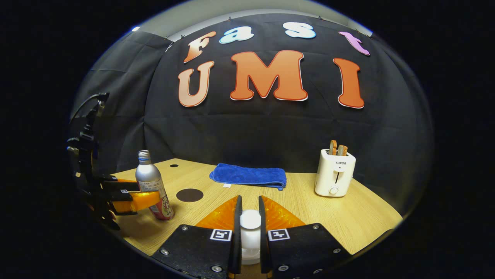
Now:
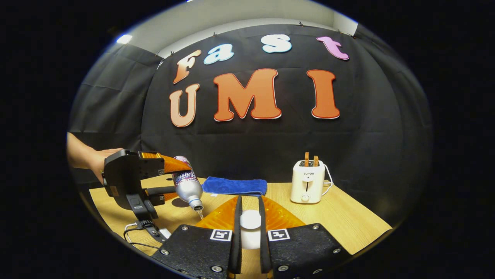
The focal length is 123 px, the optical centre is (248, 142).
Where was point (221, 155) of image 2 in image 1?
[236, 139]
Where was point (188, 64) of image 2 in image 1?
[201, 44]
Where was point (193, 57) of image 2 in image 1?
[207, 38]
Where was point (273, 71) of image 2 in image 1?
[298, 53]
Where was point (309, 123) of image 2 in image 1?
[334, 110]
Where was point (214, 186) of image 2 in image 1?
[226, 174]
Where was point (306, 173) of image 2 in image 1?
[338, 163]
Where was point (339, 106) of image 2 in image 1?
[363, 97]
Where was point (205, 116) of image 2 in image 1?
[219, 94]
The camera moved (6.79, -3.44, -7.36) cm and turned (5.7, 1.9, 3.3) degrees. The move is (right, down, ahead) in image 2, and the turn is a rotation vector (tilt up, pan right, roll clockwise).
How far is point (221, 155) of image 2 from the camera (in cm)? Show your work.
Match in image 1: (236, 139)
Lens distortion: small
Without the rotation = (236, 139) rotated by (-5.7, -1.9, -3.3) degrees = (232, 152)
Parallax in x = 232 - 221 = 11 px
Pixels from centre = 232 - 248 = -16 px
Depth = (focal length * move right - pixels from centre * move ahead) / parallax = (123 * 6.79 - (-16) * (-7.36)) / 11 = (835.17 - 117.76) / 11 = 717.41 / 11 = 65.2 cm
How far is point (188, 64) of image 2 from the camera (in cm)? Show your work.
Match in image 1: (201, 44)
Lens distortion: too large to triangulate
Depth: about 69.1 cm
